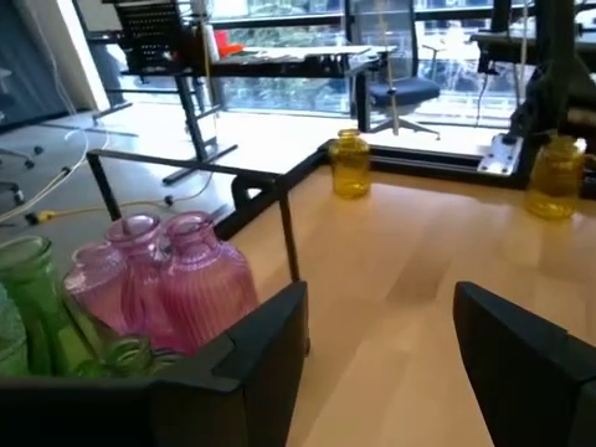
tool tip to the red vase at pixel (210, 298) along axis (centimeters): 13.3
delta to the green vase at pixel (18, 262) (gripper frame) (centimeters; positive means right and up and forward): (-19.5, -4.1, 10.9)
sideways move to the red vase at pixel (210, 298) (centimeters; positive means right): -9.7
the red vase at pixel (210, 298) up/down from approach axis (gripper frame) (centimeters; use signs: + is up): -7.7
